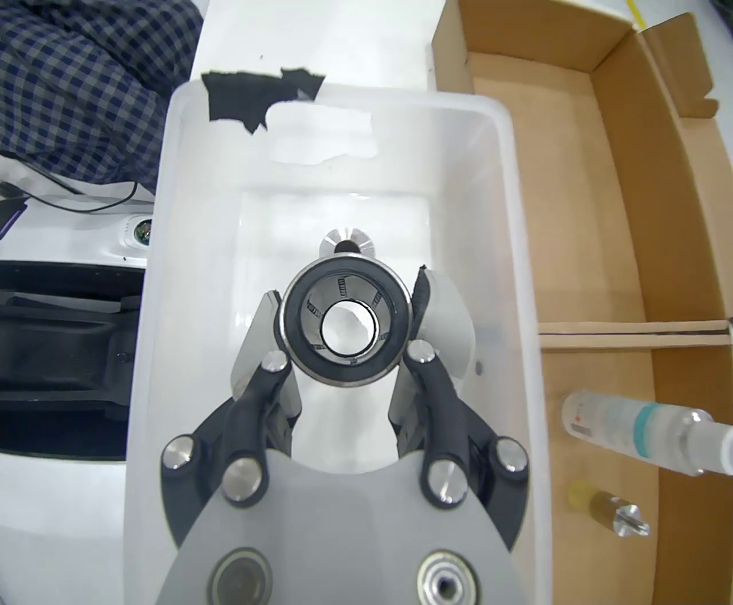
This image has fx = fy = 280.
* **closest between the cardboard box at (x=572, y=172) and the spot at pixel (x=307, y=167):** the spot at pixel (x=307, y=167)
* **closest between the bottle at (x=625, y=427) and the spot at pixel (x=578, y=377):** the bottle at (x=625, y=427)
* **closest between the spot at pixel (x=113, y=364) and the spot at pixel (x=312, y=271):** the spot at pixel (x=312, y=271)
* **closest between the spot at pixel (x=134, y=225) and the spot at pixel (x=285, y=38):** the spot at pixel (x=285, y=38)
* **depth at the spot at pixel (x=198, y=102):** 14.9 centimetres
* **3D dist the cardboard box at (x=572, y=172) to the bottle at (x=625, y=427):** 24.2 centimetres
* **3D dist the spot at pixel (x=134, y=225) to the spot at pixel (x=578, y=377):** 63.2 centimetres
